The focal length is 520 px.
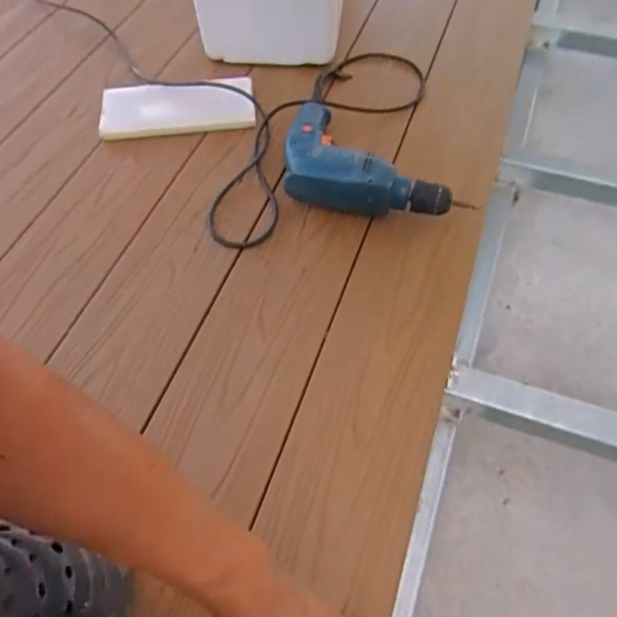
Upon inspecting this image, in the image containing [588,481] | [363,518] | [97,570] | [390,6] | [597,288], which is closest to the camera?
[97,570]

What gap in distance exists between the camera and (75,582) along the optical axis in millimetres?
416

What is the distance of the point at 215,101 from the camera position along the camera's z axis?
2.575 feet

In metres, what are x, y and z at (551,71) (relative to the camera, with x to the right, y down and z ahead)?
(0.451, -0.438, 0.967)

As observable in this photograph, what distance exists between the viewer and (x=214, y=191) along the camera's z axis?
0.730m

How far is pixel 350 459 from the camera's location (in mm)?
516

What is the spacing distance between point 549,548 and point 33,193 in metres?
0.819

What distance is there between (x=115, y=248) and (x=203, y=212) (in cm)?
12.4

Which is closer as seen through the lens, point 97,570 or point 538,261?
point 97,570

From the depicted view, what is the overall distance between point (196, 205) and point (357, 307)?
271mm

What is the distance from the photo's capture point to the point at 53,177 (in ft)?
2.511

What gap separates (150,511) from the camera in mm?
318

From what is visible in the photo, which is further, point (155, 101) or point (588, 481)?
point (155, 101)

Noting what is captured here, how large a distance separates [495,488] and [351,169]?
43.4cm

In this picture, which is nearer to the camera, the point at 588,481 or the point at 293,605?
the point at 293,605

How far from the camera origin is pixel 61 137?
81.2 cm

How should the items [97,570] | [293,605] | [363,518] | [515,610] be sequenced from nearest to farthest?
[293,605], [97,570], [363,518], [515,610]

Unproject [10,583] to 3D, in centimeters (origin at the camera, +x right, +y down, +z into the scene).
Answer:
(-23.5, 21.7, 41.1)

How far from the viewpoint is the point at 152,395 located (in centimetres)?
56.2

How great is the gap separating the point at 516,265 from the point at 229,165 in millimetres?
472

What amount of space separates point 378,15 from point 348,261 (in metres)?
0.612

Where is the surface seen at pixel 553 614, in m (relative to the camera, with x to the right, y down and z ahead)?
(0.268, 0.334, 0.571)

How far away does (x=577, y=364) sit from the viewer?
0.726m
